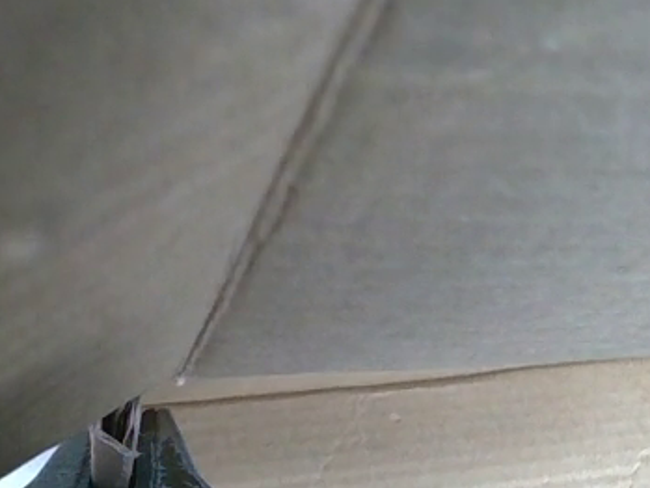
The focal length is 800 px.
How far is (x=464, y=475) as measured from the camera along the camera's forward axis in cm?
22.8

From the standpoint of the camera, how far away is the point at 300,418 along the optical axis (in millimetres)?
213

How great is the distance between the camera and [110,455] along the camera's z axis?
0.383 feet

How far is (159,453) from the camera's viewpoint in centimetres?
11.7

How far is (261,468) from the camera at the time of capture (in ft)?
0.68
